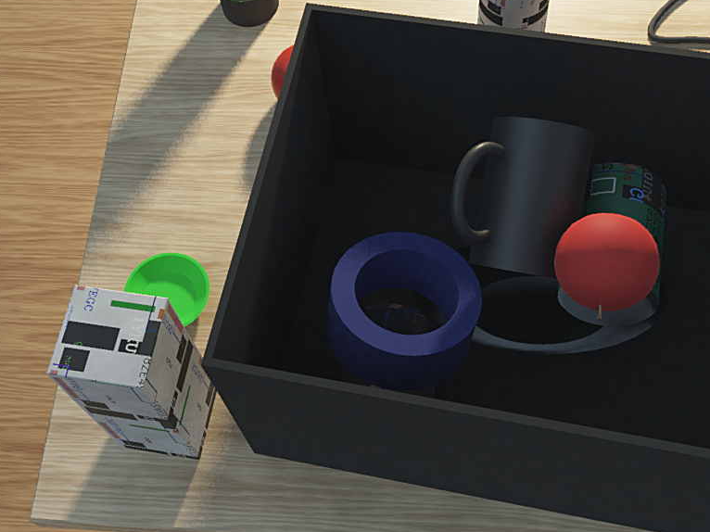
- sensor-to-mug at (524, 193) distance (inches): 28
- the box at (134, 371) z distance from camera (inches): 27
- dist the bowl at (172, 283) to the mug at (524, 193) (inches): 14
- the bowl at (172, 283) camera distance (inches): 37
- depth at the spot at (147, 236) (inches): 38
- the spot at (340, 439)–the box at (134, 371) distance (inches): 6
